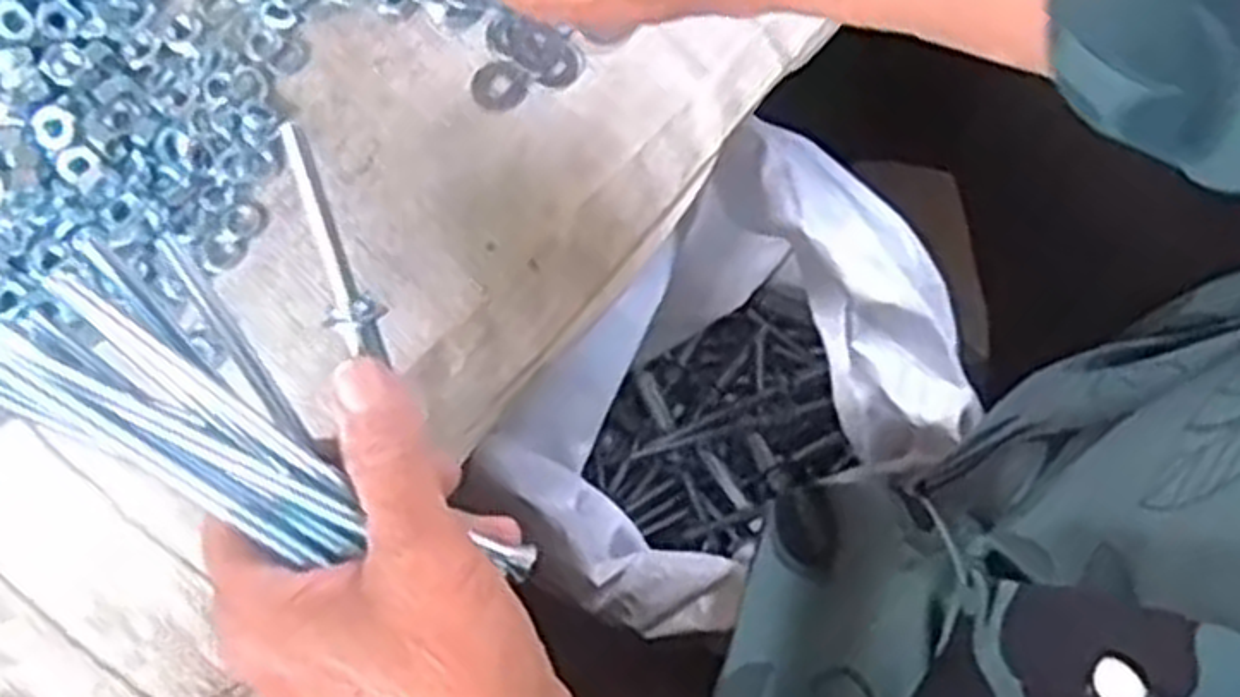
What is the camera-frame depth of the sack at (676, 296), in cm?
56.3
